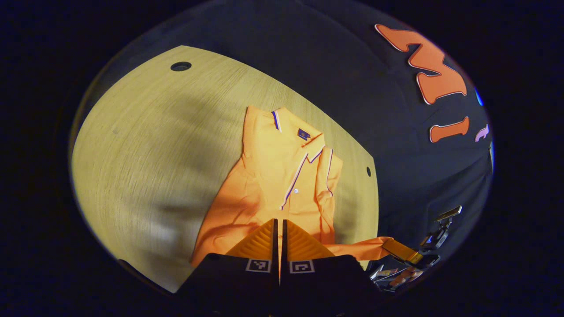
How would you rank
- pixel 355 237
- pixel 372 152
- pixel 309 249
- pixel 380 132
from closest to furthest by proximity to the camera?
pixel 309 249 < pixel 355 237 < pixel 380 132 < pixel 372 152

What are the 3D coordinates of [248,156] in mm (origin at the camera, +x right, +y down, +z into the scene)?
(-56, -7, 232)

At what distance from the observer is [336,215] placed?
332 millimetres

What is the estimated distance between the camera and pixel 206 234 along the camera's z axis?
15.3 centimetres

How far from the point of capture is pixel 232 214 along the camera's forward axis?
0.187 m

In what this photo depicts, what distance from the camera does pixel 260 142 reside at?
0.843 ft

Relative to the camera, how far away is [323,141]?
38.0cm

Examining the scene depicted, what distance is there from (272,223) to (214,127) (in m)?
0.199

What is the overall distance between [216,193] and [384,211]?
113.4cm

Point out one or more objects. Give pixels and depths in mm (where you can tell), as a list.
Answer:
- orange shirt [273, 176]: 249 mm
- pale wooden tabletop [132, 154]
- striped-cuff sleeve [331, 177]: 345 mm

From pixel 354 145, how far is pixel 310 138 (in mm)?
312

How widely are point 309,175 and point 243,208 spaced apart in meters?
0.172

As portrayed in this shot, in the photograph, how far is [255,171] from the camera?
23.1 cm

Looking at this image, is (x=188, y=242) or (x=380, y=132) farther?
(x=380, y=132)

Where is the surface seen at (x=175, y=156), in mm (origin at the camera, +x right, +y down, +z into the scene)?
(-156, -7, 166)

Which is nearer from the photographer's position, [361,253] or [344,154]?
[361,253]

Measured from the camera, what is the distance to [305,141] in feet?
1.120

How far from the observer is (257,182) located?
0.226 metres
